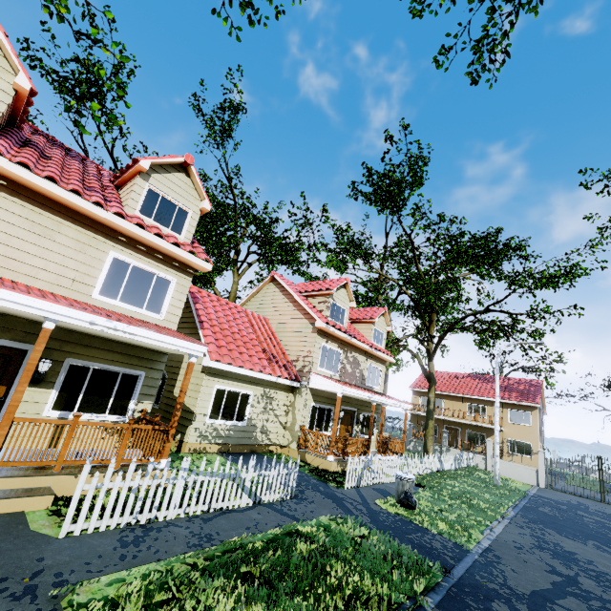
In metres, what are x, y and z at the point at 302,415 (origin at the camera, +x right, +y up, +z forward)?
(-0.16, -5.15, 14.26)

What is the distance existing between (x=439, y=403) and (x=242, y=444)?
38.2 meters

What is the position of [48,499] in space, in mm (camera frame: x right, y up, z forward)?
(-4560, -3443, 5414)

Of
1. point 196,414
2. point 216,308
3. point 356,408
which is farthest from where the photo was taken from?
point 356,408

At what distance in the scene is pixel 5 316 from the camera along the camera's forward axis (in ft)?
22.4

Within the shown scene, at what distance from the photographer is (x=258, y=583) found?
180 inches

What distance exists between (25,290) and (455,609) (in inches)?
384

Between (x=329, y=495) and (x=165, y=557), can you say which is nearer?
(x=165, y=557)

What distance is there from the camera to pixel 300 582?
4.64m

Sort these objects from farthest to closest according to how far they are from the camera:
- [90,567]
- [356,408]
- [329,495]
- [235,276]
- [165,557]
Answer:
[235,276]
[356,408]
[329,495]
[165,557]
[90,567]

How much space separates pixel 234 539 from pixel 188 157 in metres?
10.5

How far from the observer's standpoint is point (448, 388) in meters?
37.5

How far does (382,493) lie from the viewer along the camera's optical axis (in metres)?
11.1

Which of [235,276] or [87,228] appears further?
[235,276]

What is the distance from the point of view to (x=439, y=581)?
5.95 metres

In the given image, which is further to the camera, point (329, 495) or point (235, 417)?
point (235, 417)

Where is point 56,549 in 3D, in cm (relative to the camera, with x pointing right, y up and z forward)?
(-361, -354, 443)

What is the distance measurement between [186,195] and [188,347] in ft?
17.8

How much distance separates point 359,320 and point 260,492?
13.6m

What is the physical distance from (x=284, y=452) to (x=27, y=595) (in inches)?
449

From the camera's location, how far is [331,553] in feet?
19.2

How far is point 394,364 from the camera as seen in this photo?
22.6 m

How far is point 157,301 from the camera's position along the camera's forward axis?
943cm
